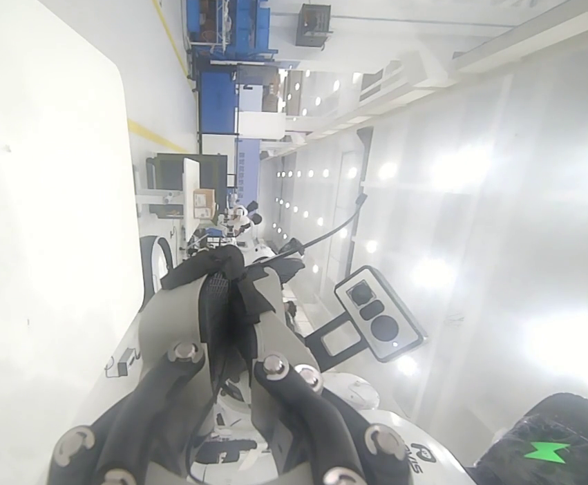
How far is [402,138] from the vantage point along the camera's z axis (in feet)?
20.467

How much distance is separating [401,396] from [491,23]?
218.04 inches

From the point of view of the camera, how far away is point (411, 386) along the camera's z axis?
17.285ft

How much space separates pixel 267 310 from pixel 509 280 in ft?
16.701

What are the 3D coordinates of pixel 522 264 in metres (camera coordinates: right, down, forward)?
(2.691, 0.336, 4.370)

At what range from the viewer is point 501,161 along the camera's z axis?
4810 mm

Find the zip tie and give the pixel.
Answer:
[328, 232]

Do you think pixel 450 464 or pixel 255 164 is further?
pixel 255 164

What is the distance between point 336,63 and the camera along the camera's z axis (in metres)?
5.506

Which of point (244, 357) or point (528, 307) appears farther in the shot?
point (528, 307)

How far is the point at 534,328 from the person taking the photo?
4.130m

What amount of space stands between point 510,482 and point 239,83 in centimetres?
650.4

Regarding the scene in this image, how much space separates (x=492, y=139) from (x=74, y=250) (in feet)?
18.035

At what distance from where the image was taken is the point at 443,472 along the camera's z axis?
45.2 cm

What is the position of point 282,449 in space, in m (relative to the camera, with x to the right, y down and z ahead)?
(-0.003, 0.056, 0.077)

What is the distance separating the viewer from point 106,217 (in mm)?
589

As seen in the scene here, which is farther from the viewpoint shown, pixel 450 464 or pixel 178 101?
pixel 178 101

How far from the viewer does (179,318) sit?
0.100 m
